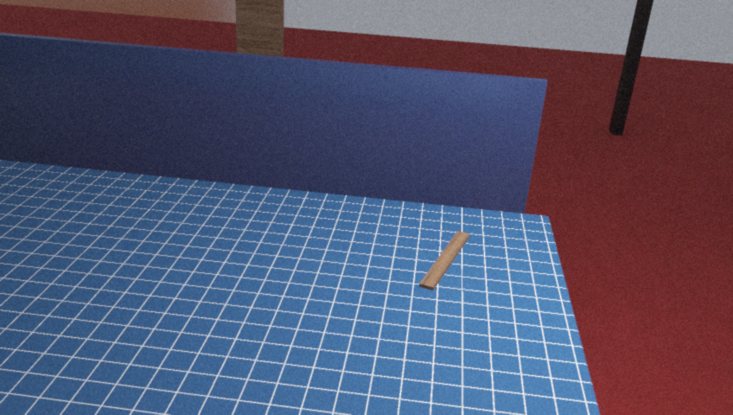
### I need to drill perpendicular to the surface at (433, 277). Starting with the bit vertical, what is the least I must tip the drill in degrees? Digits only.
1

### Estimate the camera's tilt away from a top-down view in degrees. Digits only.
64

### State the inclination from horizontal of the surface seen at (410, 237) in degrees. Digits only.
0

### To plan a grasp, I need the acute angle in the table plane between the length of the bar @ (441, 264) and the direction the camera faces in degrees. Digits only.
22

